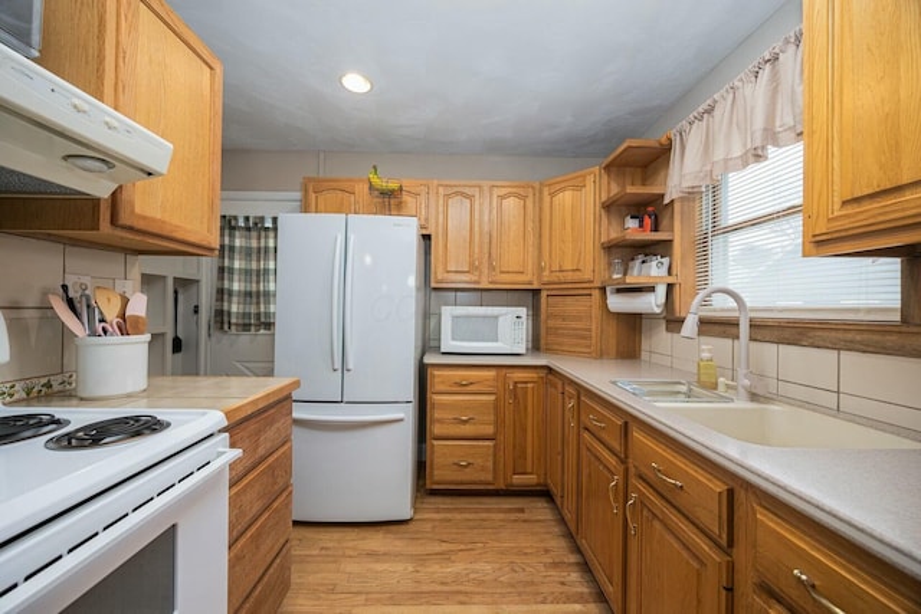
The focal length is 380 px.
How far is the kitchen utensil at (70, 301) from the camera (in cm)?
112.0
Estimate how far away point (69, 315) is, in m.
1.085
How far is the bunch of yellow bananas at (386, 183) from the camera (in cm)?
266.8
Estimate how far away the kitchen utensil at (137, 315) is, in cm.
124.5
